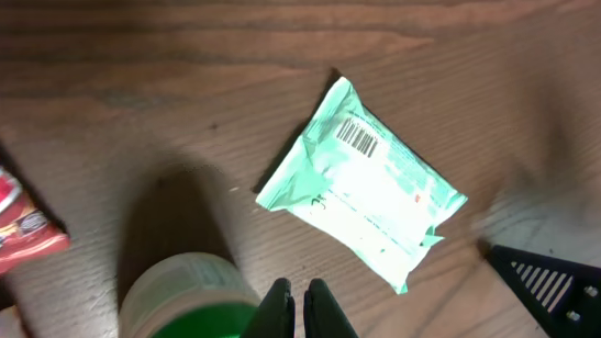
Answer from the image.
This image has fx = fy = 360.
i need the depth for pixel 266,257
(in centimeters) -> 21.4cm
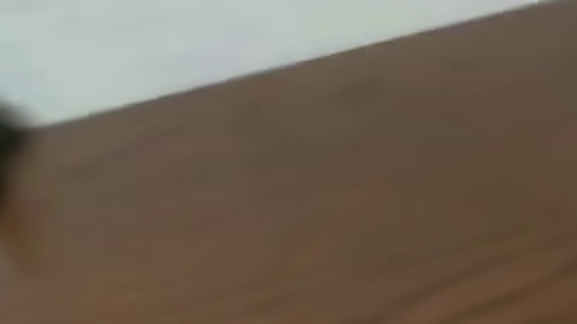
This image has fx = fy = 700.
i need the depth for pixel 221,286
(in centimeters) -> 37.3cm
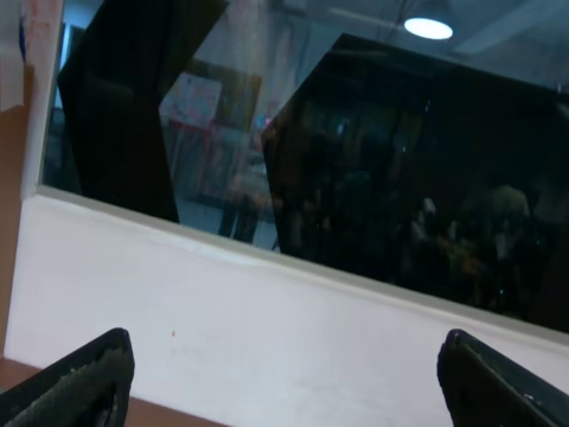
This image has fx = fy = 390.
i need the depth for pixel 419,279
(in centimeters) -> 75.7cm
